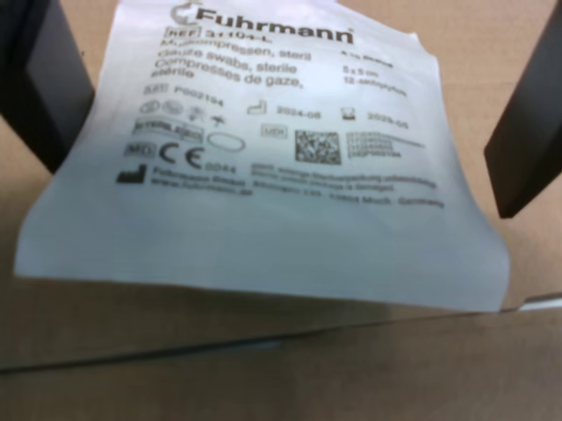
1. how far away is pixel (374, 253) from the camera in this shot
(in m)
0.090 meters
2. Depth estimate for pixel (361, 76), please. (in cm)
11.3 centimeters
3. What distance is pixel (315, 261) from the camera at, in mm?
87 millimeters
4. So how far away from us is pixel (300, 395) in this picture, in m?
0.098 meters
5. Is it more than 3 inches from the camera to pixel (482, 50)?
yes
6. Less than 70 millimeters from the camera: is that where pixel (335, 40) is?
no
